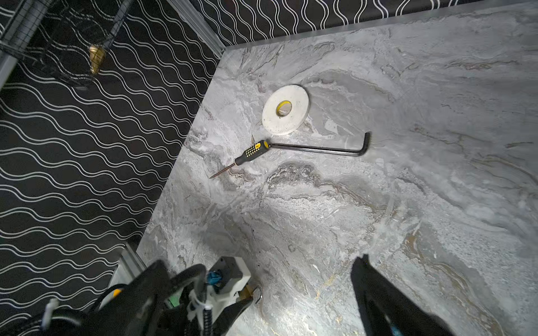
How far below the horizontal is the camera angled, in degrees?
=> 55°
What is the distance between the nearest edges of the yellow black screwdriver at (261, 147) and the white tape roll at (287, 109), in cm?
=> 2.6 cm
